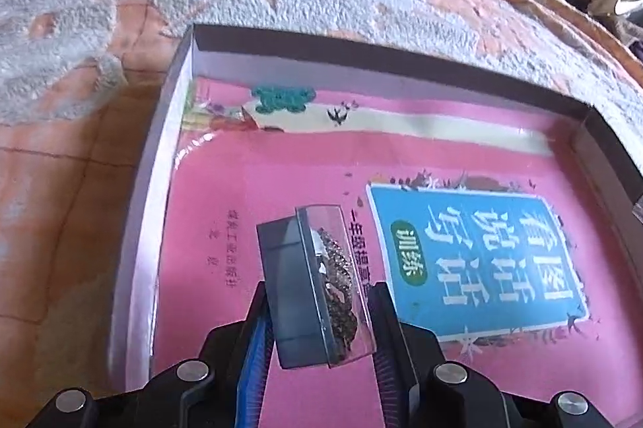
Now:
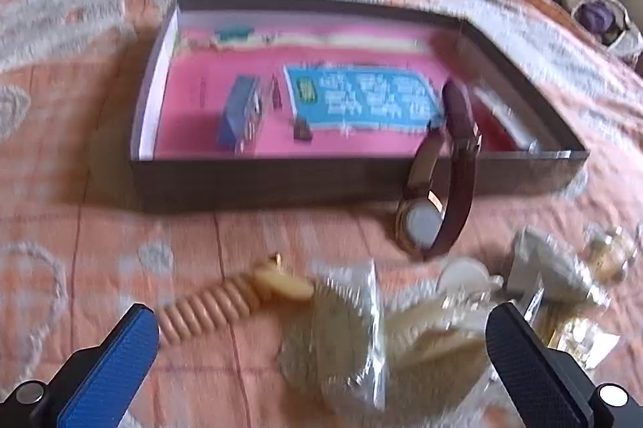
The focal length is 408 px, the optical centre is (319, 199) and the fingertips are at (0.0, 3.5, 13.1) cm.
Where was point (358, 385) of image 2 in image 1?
out of view
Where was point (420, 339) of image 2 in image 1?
out of view
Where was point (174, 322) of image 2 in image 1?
out of view
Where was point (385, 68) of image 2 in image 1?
[505, 193]
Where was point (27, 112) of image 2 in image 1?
out of view
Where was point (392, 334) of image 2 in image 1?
out of view
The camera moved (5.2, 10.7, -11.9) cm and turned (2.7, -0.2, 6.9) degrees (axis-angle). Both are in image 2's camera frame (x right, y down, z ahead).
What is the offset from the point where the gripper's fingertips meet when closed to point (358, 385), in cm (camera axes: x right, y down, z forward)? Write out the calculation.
Same point in image 1: out of view, so can't triangulate
Estimated depth ≈ 15.1 cm
Right of the camera ≈ 1.6 cm
Down from the camera ≈ 7.5 cm
Offset = (right, down, depth) - fingertips = (1.6, 7.5, 15.1) - (0.0, 3.5, 13.1) = (1.6, 4.0, 2.0) cm
Between the fingers? no
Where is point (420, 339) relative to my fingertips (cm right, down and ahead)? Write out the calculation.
Same point in image 1: out of view, so can't triangulate
Estimated depth ≈ 16.5 cm
Right of the camera ≈ 4.3 cm
Down from the camera ≈ 6.1 cm
Offset = (right, down, depth) - fingertips = (4.3, 6.1, 16.5) - (0.0, 3.5, 13.1) = (4.3, 2.6, 3.4) cm
Between the fingers? no
